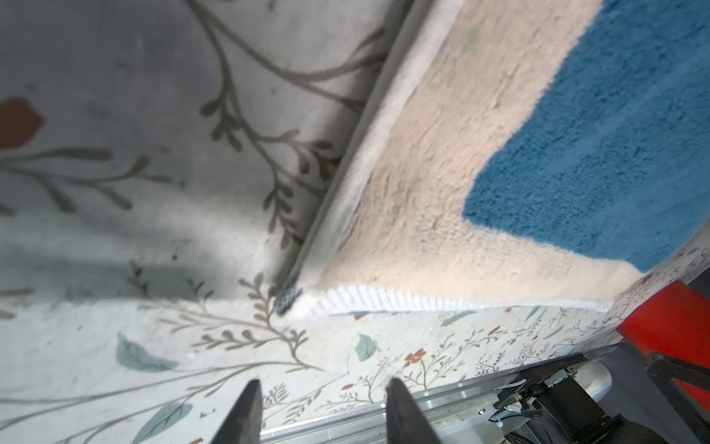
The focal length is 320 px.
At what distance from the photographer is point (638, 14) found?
10.2 cm

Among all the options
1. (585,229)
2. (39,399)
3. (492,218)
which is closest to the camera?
(39,399)

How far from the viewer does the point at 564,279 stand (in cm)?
23.8

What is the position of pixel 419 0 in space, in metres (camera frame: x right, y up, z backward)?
(0.014, 0.048, -0.075)

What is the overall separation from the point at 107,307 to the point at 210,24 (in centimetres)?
7.6

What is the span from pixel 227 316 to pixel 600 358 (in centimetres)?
79.0

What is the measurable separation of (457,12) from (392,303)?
0.359 ft

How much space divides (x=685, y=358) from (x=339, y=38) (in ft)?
1.978

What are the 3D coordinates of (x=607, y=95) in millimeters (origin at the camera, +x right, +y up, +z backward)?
(86, 41, -118)

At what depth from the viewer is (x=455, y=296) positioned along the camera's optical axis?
0.578 ft

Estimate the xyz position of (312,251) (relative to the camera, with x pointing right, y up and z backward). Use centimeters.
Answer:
(-1.5, -0.9, -10.6)

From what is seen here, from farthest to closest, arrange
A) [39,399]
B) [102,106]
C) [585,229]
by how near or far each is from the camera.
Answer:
[585,229]
[39,399]
[102,106]

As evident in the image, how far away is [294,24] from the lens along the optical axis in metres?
0.066

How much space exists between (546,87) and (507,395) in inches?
16.63

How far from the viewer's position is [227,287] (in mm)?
102

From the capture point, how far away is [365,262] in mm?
124

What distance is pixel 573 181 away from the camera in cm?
14.3

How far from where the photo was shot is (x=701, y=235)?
1.269ft

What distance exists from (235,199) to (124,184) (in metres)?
0.026

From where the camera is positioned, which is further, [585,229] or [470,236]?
[585,229]

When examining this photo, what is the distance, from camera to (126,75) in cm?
5.7

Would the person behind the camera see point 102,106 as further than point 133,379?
No

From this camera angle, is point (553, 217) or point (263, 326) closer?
point (263, 326)
